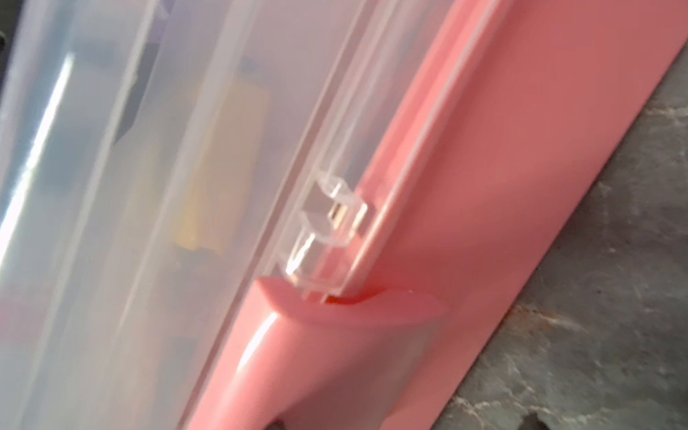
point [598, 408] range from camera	11.3 centimetres.
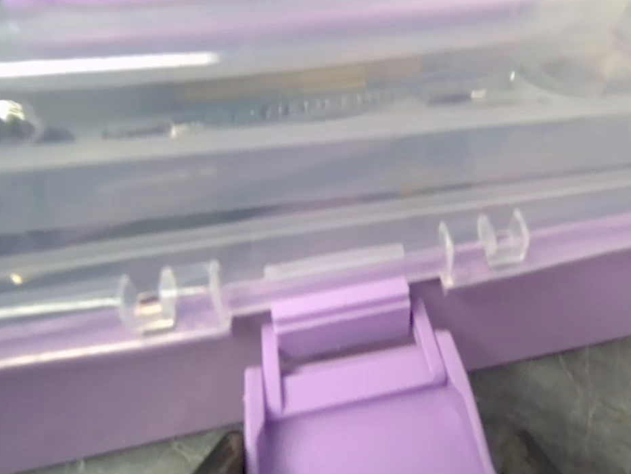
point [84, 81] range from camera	8.2 centimetres.
